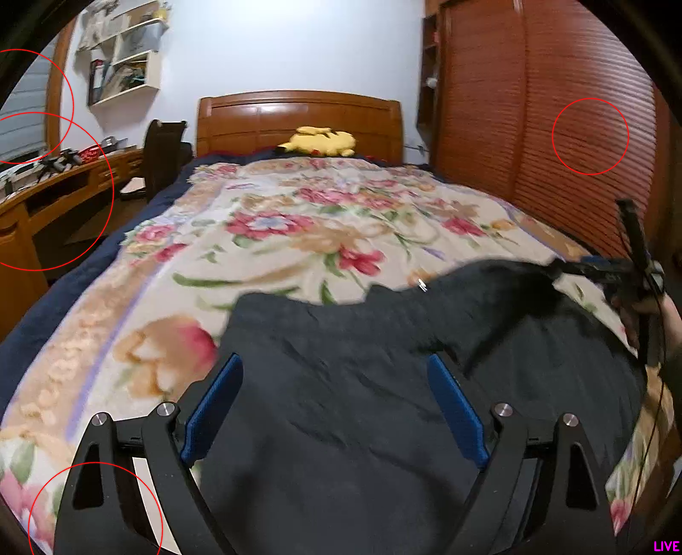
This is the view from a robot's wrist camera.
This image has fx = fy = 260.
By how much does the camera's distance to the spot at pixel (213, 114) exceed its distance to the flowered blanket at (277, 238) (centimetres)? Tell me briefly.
About 77.5 cm further away.
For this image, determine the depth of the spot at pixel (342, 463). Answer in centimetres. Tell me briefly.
Approximately 15.5 cm.
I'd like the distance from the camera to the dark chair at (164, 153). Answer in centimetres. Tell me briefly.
The camera is 89.6 cm from the dark chair at (164, 153).
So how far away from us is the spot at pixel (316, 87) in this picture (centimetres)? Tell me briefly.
The camera is 136.3 cm from the spot at pixel (316, 87).
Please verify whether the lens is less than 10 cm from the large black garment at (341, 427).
no
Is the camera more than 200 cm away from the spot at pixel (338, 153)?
no
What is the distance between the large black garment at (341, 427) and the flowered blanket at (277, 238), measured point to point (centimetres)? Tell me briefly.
The distance is about 38.7 cm.
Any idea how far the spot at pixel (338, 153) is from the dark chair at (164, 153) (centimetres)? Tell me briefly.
Best guess: 94.4 cm.
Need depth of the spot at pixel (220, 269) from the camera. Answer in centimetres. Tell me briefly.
38.5 cm.
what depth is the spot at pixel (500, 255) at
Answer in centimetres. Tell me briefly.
I'd say 48.6 cm.
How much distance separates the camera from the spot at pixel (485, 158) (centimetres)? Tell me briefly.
103.4 cm or so.
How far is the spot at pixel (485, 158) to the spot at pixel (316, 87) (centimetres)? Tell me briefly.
It's about 113.6 cm.
